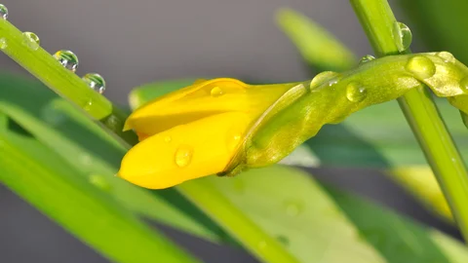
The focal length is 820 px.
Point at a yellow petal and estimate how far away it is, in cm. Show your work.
Position in the image: (204, 103)
Opposite edges: (126, 121), (293, 84)
Size in pixels = √((293 − 126)² + (121 − 84)²) = 171 px
Actual size ≈ 2.5 cm
Distance from the camera = focal length × actual size ÷ size in pixels = 820 × 2.5 ÷ 171 = 12.0 cm
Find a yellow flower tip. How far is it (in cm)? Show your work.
Position in the image: (185, 151)
Opposite edges: (119, 176), (250, 122)
Size in pixels = √((250 − 119)² + (176 − 122)²) = 142 px
Actual size ≈ 1.9 cm
Distance from the camera = focal length × actual size ÷ size in pixels = 820 × 1.9 ÷ 142 = 11.0 cm
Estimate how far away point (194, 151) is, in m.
0.11
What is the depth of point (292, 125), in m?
0.11
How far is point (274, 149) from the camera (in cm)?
11.2
